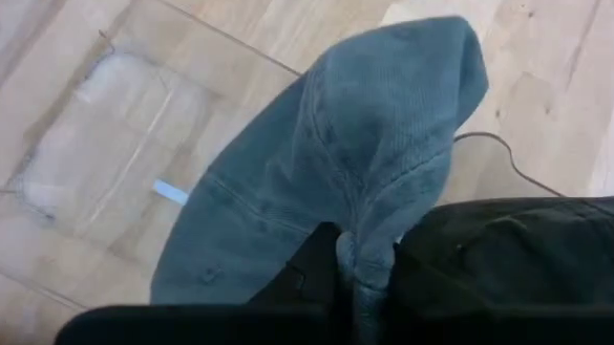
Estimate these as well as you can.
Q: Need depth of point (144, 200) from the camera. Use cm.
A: About 26.2 centimetres.
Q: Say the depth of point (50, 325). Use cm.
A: It's about 23.8 centimetres away.
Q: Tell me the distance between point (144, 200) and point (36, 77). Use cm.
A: Roughly 13.2 centimetres.
